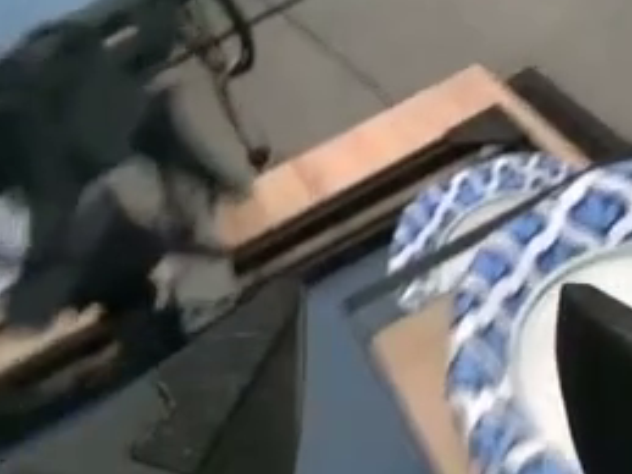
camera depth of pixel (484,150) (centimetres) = 75
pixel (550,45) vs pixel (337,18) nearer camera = pixel (550,45)
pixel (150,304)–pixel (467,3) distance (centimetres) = 202
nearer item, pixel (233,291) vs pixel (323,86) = pixel (233,291)
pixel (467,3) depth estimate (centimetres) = 246
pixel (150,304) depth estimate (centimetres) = 72
